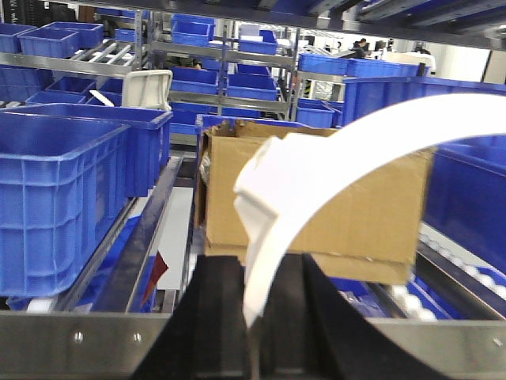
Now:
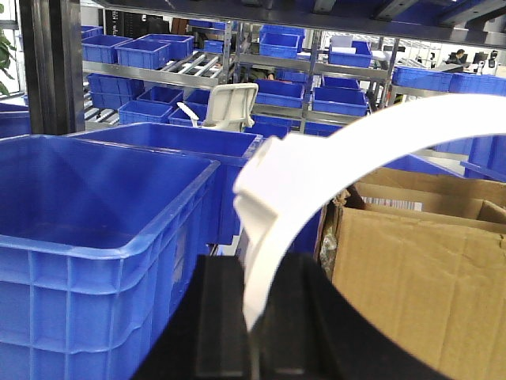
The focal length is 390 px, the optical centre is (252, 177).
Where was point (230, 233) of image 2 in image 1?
[145, 187]
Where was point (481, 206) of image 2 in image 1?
hidden
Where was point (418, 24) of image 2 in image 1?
[291, 13]
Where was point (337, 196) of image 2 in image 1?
[212, 131]
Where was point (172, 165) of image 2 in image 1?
[89, 130]
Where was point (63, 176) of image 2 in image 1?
out of view
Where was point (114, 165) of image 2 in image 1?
[36, 132]
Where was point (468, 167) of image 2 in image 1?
hidden
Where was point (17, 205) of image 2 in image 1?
out of view
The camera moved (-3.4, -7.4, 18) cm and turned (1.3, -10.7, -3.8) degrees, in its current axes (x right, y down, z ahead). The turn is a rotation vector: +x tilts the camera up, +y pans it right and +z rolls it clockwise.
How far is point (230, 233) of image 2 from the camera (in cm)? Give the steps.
In image 1: (145, 187)
Lens distortion: small
Corrected for the turn = (145, 187) rotated by (-1.3, 10.7, 3.8) degrees = (220, 191)
Disparity in y = 191 - 233 = -42 px
Pixels from centre = 191 - 177 = 14 px
Depth = (focal length * move down - pixels from centre * move ahead) / disparity = (390 * (-7.4) - 14 * 18) / (-42) = (-2886 - 252) / (-42) = -3138 / (-42) = 74.7 cm
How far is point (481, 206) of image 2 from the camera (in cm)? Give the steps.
In image 1: hidden, so can't triangulate
Estimated depth ~ 60.9 cm
